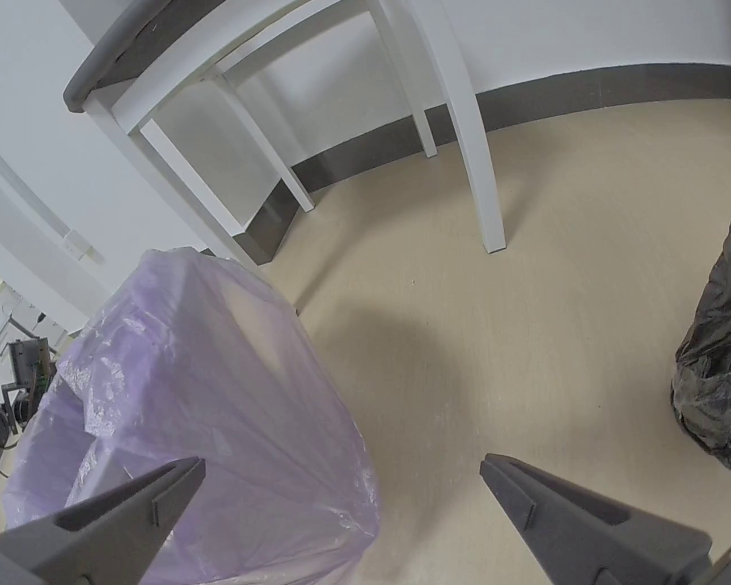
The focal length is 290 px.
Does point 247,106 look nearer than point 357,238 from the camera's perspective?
No

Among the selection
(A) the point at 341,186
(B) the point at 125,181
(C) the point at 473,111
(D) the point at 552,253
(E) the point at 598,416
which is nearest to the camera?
(E) the point at 598,416

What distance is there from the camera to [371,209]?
1.968 feet

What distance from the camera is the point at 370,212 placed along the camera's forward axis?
0.598 m

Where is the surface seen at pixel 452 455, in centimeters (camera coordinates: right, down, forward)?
(8.4, 14.9, 24.3)

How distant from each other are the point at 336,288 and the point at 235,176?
0.362 meters

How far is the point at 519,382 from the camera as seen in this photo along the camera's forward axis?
0.263 metres

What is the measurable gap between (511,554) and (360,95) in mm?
800

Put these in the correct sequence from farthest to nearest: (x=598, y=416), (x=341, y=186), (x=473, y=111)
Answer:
(x=341, y=186)
(x=473, y=111)
(x=598, y=416)

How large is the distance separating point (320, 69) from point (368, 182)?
0.286 metres

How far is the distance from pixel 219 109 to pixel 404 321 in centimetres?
61.4

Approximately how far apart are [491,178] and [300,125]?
552 mm

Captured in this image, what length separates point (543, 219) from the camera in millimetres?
386

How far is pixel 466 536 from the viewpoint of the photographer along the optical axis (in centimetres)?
19.0

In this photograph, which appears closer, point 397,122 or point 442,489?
point 442,489

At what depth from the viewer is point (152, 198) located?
0.543 m

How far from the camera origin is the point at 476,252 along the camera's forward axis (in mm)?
400

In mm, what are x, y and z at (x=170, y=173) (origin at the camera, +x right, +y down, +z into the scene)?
(-232, -149, 297)

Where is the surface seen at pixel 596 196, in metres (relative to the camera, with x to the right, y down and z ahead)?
(0.346, -0.146, 0.368)

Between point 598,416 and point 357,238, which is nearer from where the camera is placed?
point 598,416

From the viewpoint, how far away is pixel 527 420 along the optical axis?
236 mm

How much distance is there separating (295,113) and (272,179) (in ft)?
0.574

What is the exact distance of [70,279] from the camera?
29.49 inches
